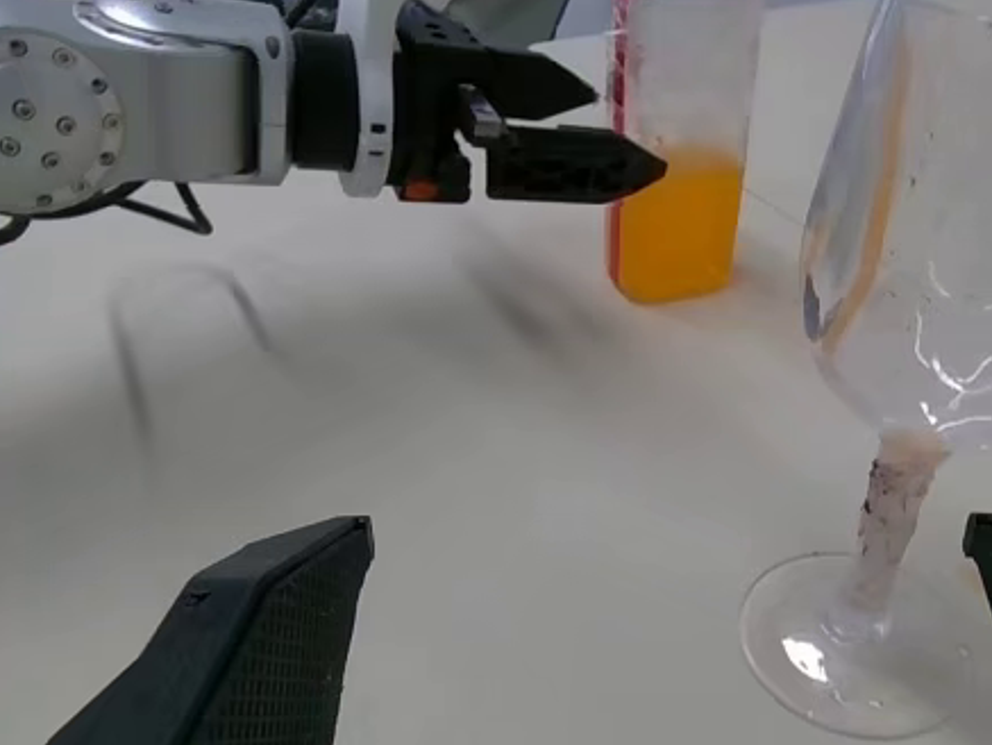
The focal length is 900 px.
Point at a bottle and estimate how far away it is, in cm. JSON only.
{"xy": [686, 7], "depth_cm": 32.0}
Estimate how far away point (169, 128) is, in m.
0.28
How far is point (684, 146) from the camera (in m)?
0.35
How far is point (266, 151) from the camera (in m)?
0.30
